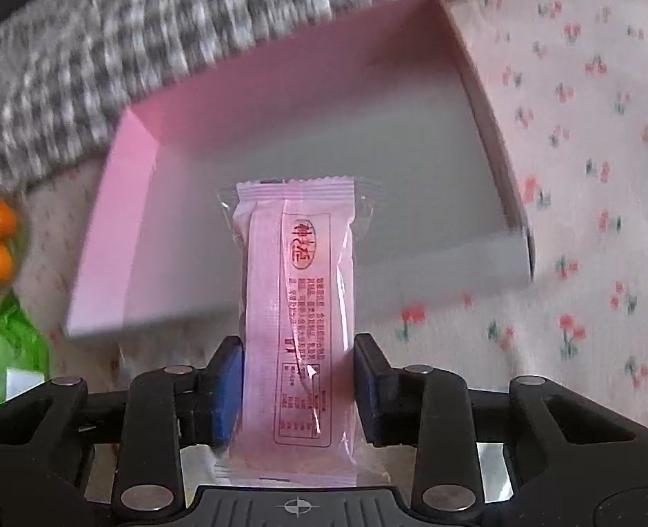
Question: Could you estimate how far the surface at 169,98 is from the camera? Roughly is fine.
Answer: approximately 0.36 m

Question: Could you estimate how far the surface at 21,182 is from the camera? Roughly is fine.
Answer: approximately 0.44 m

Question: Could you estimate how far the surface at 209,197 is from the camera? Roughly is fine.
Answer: approximately 0.34 m

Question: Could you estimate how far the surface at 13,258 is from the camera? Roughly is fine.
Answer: approximately 0.41 m

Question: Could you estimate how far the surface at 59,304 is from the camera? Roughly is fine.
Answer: approximately 0.37 m

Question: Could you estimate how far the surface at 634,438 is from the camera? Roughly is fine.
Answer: approximately 0.07 m

